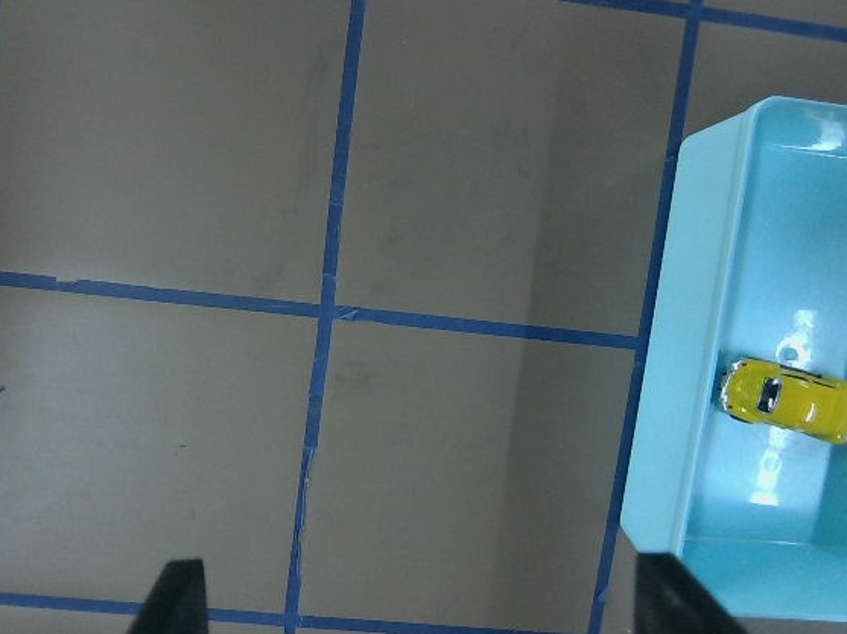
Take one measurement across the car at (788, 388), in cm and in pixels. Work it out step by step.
Actual span ≈ 4.3 cm
Edge pixels: (780, 425), (794, 368)
Span in pixels = √((794 - 780)² + (425 - 368)²) = 59 px
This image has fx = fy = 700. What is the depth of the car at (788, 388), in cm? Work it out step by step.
Depth = focal length · actual span / span in pixels = 700 · 4.3 / 59 = 51.0 cm
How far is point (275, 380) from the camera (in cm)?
51.6
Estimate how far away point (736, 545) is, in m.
0.55
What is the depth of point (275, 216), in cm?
50.0
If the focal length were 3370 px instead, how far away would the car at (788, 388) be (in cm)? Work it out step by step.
Depth = focal length · actual span / span in pixels = 3370 · 4.3 / 59 = 245.6 cm
